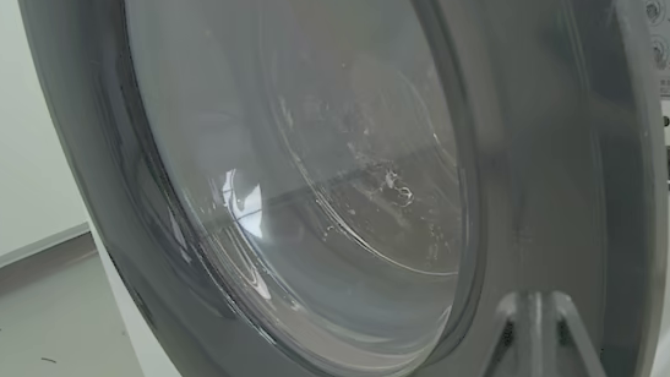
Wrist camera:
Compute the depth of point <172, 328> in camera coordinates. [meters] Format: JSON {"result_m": 0.464}
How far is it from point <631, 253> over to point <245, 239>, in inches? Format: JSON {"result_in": 13.1}
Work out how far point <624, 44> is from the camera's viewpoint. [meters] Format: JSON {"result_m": 0.133}
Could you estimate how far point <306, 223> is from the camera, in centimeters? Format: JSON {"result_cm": 43.0}
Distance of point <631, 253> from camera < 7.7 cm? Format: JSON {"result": false}
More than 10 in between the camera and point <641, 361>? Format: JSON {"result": false}
